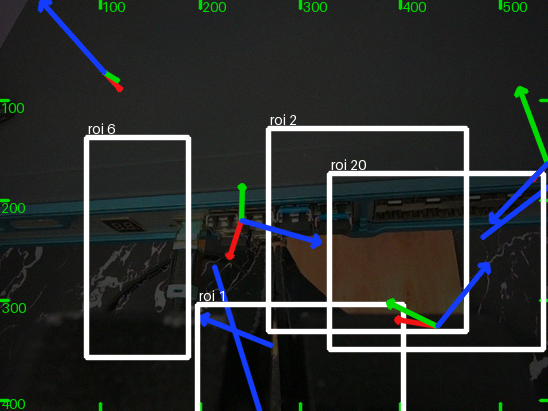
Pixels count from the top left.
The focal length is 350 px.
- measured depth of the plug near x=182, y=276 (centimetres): 14.5
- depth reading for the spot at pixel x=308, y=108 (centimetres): 14.2
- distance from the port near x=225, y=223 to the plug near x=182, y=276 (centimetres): 3.0
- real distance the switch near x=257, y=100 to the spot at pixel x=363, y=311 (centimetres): 31.1
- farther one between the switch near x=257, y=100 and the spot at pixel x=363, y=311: spot at pixel x=363, y=311
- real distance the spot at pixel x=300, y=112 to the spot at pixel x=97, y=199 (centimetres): 9.1
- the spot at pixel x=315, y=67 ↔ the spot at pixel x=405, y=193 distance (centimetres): 7.0
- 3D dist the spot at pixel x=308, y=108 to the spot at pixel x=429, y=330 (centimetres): 12.1
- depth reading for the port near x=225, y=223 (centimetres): 13.9
